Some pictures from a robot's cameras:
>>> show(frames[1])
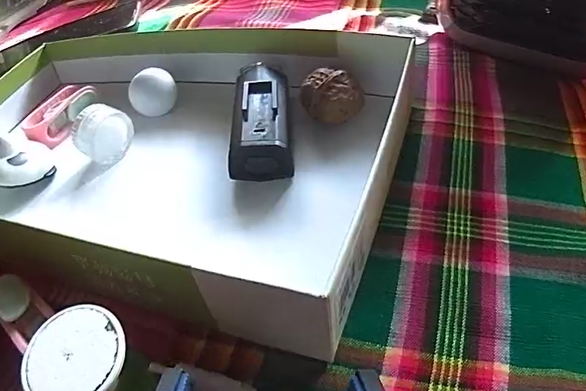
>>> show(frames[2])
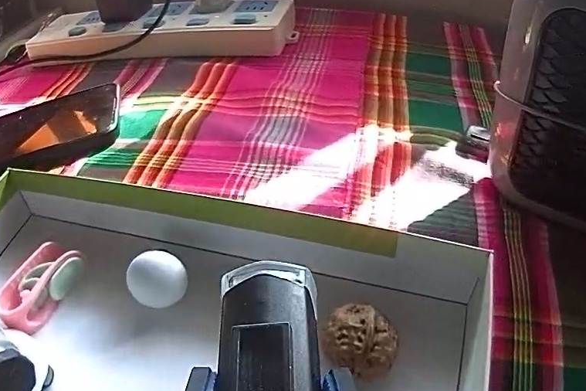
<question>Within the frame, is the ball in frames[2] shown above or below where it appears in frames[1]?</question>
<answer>Below</answer>
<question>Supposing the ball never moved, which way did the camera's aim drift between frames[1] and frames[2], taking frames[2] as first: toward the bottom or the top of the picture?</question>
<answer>The bottom</answer>
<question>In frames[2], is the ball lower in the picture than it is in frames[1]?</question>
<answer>Yes</answer>
